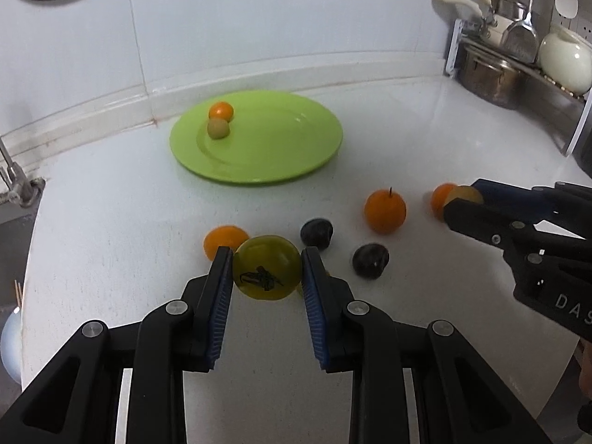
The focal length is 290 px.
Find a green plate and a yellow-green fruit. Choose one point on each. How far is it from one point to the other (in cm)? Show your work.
Green plate: at (284, 136), depth ≈ 36.7 cm
Yellow-green fruit: at (268, 261), depth ≈ 10.6 cm
Gap across the image ≈ 9.2 cm
Depth gap = 36.7 - 10.6 = 26.1 cm
Straight-line distance = sqrt(gap across the image^2 + depth gap^2) = sqrt(9.2^2 + 26.1^2) = 27.7 cm
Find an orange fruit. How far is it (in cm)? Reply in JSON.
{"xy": [384, 209], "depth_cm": 23.3}
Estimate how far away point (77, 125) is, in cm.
36.3
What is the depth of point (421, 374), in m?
0.054
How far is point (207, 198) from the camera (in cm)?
29.0
